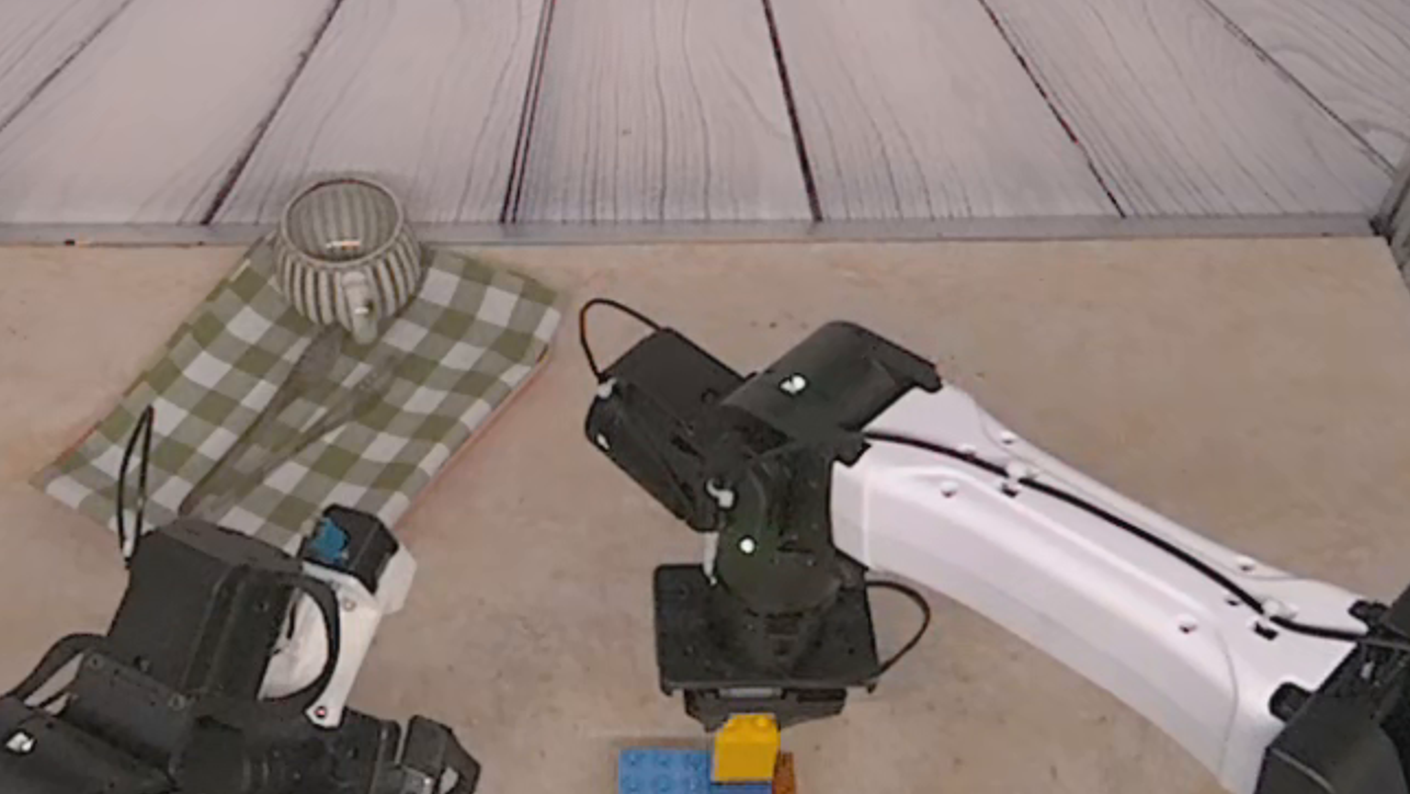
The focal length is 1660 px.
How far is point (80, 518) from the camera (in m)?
1.05
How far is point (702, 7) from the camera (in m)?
1.13
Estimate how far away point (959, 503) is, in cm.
58.5
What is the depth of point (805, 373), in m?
0.64
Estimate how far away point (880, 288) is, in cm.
120.9
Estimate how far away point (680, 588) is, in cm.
79.0
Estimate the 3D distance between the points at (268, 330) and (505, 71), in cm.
24.7
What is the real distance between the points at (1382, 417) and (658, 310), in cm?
50.1
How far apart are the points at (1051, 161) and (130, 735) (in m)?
0.87
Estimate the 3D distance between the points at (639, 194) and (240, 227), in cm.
30.6
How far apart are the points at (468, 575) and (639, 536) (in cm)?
11.3
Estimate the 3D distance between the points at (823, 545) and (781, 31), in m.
0.60
